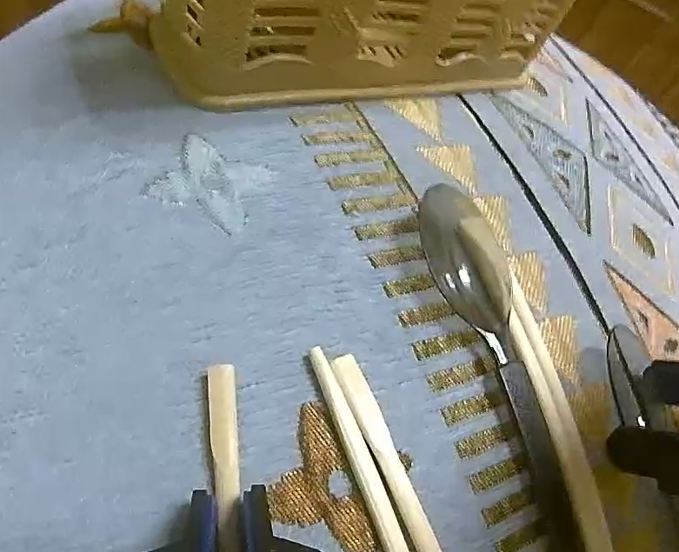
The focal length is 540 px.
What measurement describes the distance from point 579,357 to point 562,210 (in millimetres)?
70

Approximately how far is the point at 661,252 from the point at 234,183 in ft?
0.690

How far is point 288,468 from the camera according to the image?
131 mm

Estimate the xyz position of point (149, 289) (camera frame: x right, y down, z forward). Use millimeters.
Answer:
(-53, 3, 144)

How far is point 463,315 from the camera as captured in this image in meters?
0.171

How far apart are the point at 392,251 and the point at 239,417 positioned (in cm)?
7.6

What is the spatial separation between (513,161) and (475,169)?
2.6 cm

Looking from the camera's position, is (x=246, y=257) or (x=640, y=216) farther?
(x=640, y=216)

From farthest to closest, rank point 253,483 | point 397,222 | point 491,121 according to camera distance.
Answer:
point 491,121 → point 397,222 → point 253,483

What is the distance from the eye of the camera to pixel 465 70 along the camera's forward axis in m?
0.233

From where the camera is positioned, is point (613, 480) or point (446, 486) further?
point (613, 480)

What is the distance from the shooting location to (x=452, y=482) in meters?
0.143

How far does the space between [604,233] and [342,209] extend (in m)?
0.129

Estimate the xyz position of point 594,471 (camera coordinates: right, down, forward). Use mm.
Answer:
(91, 61, 162)

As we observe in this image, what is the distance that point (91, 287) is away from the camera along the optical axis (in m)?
0.139

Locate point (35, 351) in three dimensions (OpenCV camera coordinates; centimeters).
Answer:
(-8.0, 1.8, 12.5)

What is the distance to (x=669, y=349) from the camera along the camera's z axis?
0.207 metres

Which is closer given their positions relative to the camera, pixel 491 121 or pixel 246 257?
pixel 246 257

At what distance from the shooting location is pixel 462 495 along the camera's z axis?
142 millimetres

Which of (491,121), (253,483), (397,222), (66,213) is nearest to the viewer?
(253,483)

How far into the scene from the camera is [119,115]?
0.577 feet

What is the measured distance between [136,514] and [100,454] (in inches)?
0.70

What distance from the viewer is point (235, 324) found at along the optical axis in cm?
14.7
